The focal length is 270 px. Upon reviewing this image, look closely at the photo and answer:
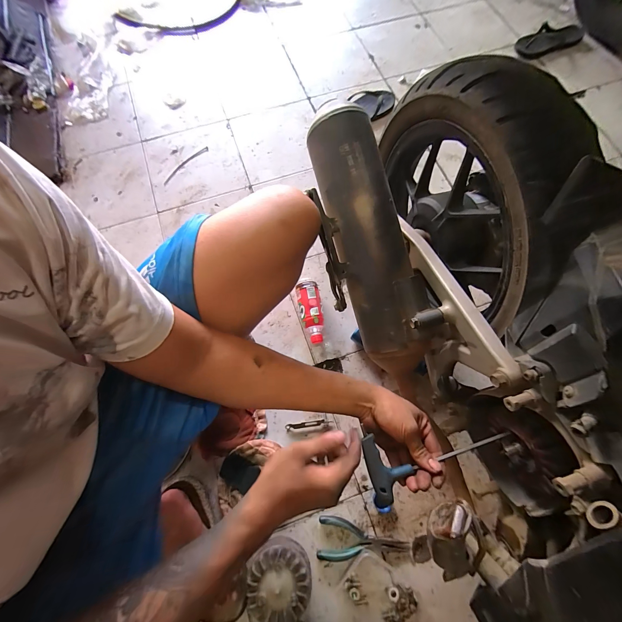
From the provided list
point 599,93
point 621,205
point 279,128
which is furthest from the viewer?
point 599,93

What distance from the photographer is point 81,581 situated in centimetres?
26.2

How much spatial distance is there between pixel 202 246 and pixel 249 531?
32.5 centimetres

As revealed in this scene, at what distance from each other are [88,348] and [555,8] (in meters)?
2.399

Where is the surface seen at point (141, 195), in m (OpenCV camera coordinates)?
(-0.535, -0.365, 0.850)

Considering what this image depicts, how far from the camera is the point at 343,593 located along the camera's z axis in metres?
0.562

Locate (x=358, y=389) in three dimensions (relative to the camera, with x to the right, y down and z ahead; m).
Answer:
(0.067, 0.112, 0.381)

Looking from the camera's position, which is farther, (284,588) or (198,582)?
(284,588)

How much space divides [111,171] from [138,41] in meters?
0.664

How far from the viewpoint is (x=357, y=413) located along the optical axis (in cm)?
38.2

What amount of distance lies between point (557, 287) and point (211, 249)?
0.381 meters

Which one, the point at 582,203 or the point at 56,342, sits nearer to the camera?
the point at 56,342

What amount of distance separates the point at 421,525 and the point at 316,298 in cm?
56.6

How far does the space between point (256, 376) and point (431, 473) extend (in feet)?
0.823

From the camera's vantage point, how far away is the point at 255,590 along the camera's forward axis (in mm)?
526

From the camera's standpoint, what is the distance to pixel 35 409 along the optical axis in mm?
201

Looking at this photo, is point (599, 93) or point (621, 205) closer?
point (621, 205)

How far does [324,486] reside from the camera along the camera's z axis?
295 mm

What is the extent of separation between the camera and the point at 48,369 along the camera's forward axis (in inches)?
8.08

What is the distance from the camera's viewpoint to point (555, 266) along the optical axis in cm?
26.6

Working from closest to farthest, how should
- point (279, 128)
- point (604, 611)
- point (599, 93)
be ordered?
point (604, 611), point (279, 128), point (599, 93)

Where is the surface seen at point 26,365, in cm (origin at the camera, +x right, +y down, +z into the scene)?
(-20.2, 3.9, 19.1)

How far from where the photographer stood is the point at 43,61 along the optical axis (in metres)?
1.050
